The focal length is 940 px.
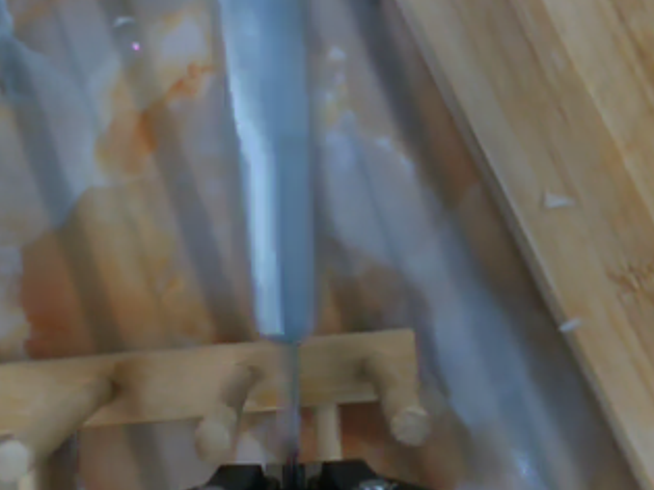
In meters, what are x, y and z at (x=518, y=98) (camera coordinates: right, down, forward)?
(0.061, -0.047, 0.299)

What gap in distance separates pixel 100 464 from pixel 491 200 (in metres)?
0.157

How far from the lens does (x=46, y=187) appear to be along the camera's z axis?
0.312m

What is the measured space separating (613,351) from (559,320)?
19 mm

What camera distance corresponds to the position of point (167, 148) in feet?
1.028

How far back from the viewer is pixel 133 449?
0.311 meters

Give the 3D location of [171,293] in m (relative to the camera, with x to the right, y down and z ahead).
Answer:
(-0.052, 0.016, 0.313)

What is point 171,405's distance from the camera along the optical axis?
298 mm

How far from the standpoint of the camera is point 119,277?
313 mm

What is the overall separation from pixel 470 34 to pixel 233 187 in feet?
0.301

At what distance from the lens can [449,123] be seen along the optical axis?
31.5 centimetres

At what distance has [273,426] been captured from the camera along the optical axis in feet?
1.002

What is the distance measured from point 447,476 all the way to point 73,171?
0.529 feet

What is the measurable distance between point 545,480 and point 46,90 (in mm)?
211

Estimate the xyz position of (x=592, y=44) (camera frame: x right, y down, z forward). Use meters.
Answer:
(0.084, -0.064, 0.300)

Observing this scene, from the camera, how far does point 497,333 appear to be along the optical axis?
0.315 metres

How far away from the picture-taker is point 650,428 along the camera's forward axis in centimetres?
30.0

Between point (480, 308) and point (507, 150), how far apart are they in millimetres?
54
